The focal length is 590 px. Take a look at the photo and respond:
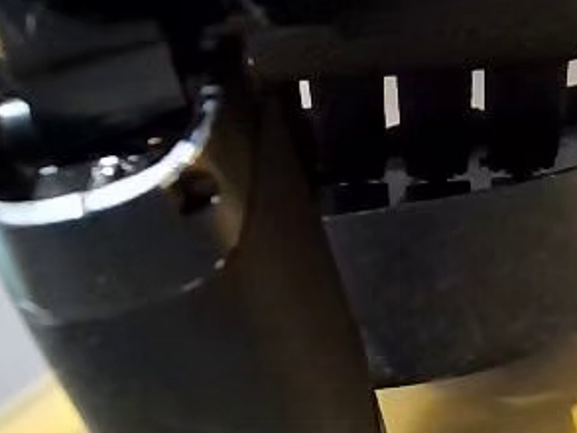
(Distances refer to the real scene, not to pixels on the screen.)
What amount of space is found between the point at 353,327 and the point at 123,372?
27 mm

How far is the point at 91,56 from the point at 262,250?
0.076ft

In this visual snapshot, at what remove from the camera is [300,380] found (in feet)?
0.204

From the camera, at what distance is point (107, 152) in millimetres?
59

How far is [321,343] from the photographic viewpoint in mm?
64

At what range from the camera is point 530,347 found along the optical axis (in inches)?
4.11

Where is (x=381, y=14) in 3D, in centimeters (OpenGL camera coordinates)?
(0.9, 2.0, -5.8)

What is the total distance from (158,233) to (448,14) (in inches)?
1.37

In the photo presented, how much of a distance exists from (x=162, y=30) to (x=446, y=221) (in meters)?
0.059

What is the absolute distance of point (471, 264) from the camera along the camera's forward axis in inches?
3.93

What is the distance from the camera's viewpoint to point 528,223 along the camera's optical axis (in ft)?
0.317

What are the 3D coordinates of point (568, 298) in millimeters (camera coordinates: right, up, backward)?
(50, -15, -101)

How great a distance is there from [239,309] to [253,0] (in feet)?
0.094

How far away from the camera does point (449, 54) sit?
71 millimetres

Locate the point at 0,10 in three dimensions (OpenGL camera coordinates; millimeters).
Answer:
(-25, 18, -57)

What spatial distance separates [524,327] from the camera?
0.103 m

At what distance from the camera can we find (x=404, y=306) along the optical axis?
10.4 centimetres
